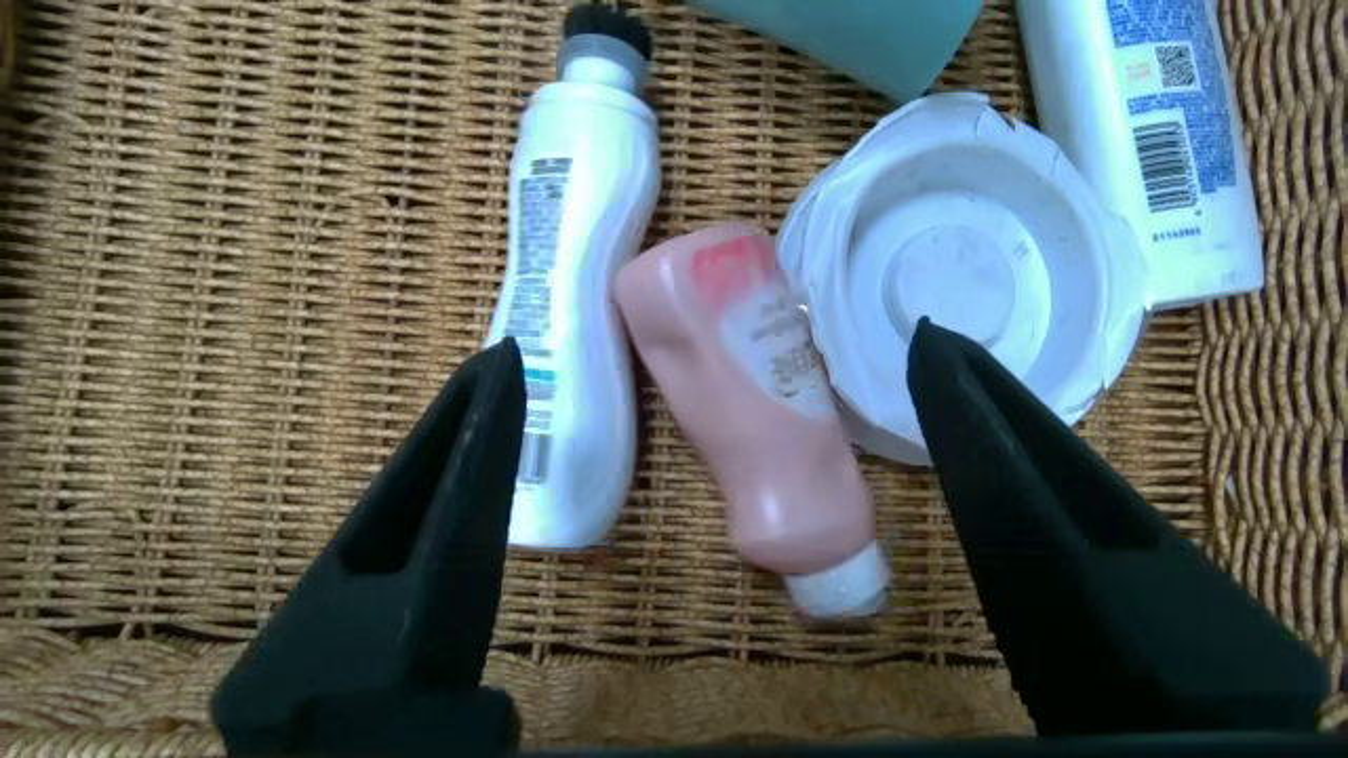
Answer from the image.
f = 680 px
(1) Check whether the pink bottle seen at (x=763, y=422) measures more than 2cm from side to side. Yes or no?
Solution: yes
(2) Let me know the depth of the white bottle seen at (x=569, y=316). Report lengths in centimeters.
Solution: 17.5
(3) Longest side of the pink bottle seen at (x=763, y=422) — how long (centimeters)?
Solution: 10.9
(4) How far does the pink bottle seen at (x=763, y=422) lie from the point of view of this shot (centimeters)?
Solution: 17.3
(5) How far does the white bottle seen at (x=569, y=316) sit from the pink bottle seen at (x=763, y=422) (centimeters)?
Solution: 5.6
